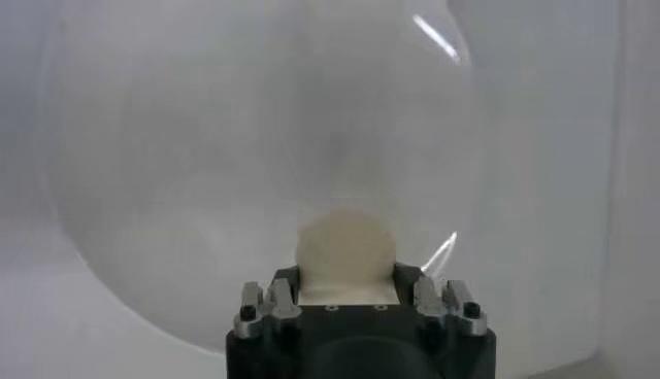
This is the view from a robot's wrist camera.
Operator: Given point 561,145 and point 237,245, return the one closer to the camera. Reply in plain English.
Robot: It's point 237,245.
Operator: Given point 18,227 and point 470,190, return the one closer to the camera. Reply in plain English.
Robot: It's point 18,227.
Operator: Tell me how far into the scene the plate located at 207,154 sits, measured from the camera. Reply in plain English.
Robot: About 24.2 centimeters from the camera.
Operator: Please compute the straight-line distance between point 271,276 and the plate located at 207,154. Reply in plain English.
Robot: That's roughly 10.4 centimeters.
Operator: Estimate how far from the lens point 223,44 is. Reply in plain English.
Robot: Looks like 23.4 centimeters.
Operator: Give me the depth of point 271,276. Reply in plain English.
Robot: Roughly 26.6 centimeters from the viewpoint.
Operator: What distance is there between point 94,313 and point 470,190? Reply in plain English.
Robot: Approximately 31.4 centimeters.
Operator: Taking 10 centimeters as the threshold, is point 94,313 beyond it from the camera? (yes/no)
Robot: Yes.
